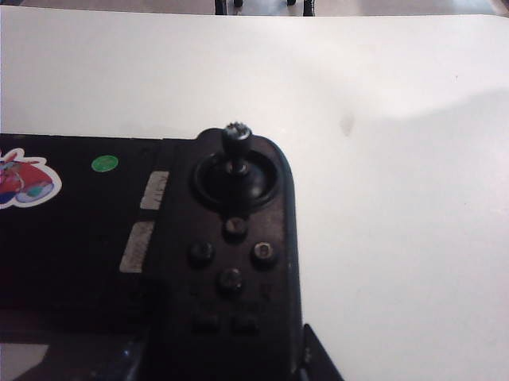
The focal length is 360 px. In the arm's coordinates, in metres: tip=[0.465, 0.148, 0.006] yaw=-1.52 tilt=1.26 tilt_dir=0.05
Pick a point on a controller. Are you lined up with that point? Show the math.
Controller: pixel (161, 244)
Where the gripper would land if lowered vertically: (225, 329)
Gap right in the picture ≈ -0.022 m
Gap up in the picture ≈ 0.026 m
Picture right, in the arm's axes = (cos(yaw), sin(yaw)) = (cos(-1.52), sin(-1.52)) = (0.051, -0.999)
Picture up, in the arm's axes = (-sin(yaw), cos(yaw)) = (0.999, 0.051)
Move = gap right × picture right + gap up × picture up = -0.022 × (0.051, -0.999) + 0.026 × (0.999, 0.051) = (0.025, 0.023) m
Goal = tip + move = (0.465, 0.148) + (0.025, 0.023) = (0.490, 0.171) m
Length of the move = √(0.025² + 0.023²) = 0.034 m
Lined up (within 0.02 m)? 0.034 ≥ 0.02, so no
